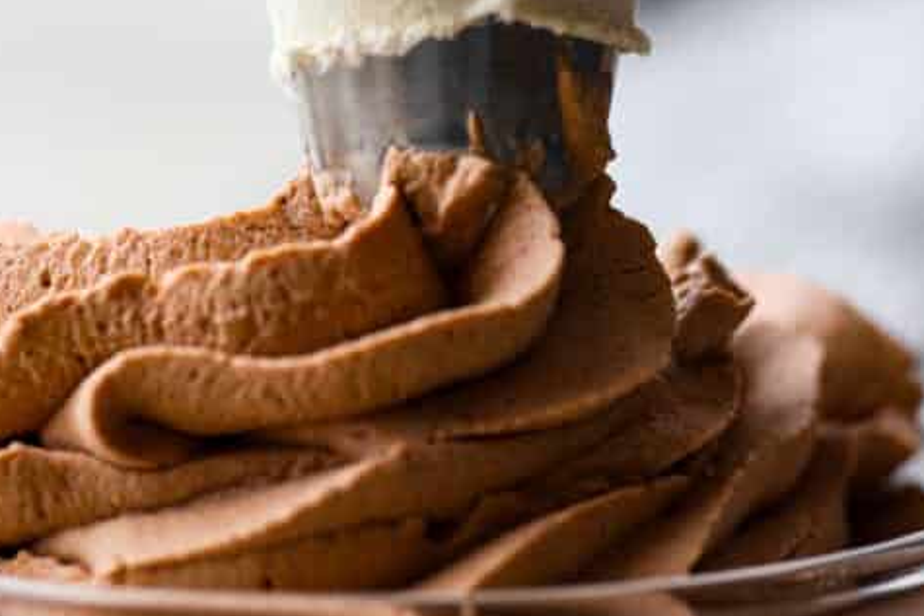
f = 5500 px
From the metal piping tip located at (465,107), how far is pixel (294,426) (cm)? Digits only.
2.4

Tell me the distance from the camera to the metal piping tip. Measure in cm. Digits only.
34.2

What's the z-distance of pixel (485,63) from the camera (cm)? Digits only.
34.1

Judging from the image, how far is pixel (485,63) from pixel (489,115) (cm)? Digits only.
0.3

What's the range from the camera to pixel (489,115) (cm)? Digits only.
34.2

Say the depth of pixel (294,426). Measure in cm. Digits only.
33.5

Does pixel (551,317) fall at a range of less than 60 centimetres from the camera? Reply YES or NO.
YES

